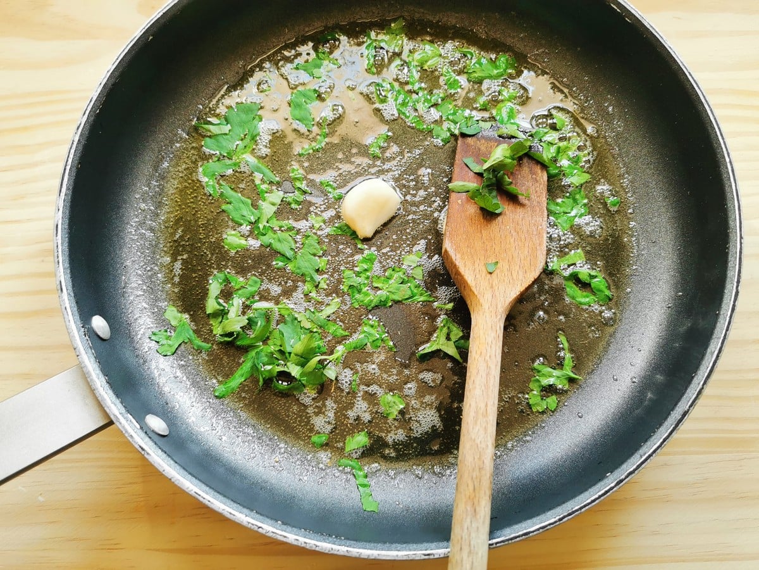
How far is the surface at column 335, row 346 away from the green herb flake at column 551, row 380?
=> My estimate is 9.0cm.
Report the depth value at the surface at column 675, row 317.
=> Depth: 29.4cm.
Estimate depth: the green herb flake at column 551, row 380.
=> Approximately 29.1cm.
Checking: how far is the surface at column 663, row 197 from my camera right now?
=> I'd estimate 30.1cm.
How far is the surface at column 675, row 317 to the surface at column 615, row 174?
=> Estimated: 6.5cm.
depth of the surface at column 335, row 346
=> The surface at column 335, row 346 sits about 28.9cm away.
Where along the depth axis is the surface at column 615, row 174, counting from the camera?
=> It's about 30.4cm away.
